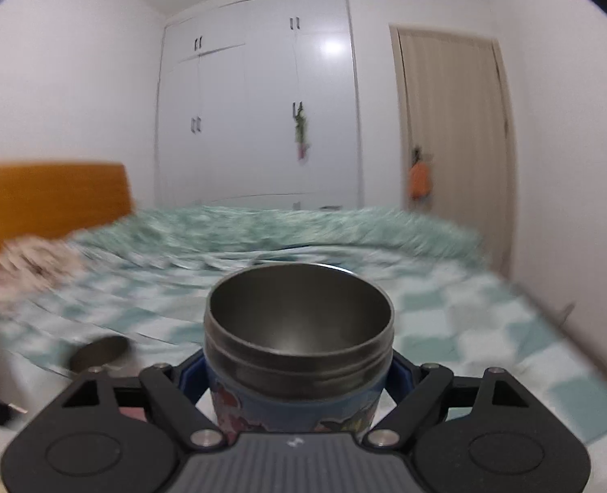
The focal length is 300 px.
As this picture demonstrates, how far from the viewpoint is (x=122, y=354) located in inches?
9.25

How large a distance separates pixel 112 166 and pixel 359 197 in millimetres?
1857

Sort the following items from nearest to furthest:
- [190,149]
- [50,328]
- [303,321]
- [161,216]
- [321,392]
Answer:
[321,392]
[303,321]
[50,328]
[161,216]
[190,149]

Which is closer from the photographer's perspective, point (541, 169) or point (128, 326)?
point (128, 326)

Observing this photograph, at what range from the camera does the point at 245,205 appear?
7.660 ft

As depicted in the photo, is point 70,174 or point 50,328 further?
point 70,174

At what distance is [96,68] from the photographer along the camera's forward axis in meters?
1.54

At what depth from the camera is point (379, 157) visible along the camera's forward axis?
2077 mm

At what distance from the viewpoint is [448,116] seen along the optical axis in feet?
6.28

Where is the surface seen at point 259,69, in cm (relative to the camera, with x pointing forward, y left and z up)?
(212.5, 34.6, 145.0)

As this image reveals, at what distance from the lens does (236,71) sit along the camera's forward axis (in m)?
2.16

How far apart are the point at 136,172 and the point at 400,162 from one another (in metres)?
2.10

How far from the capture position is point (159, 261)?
3.315 feet

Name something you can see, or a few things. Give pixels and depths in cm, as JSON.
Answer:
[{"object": "blue cartoon cup", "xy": [296, 375], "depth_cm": 8.6}]

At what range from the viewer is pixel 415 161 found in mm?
2027

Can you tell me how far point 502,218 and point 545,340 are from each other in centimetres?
197.8

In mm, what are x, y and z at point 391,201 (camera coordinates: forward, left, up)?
(2109, -636, 331)

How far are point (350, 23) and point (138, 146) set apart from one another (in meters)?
2.02
